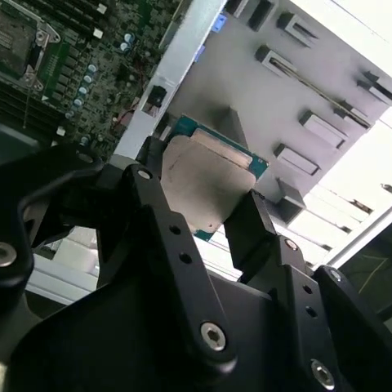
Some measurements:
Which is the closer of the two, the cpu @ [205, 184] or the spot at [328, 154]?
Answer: cpu @ [205, 184]
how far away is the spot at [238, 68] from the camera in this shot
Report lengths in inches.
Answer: 13.6
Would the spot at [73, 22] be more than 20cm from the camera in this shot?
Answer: Yes.
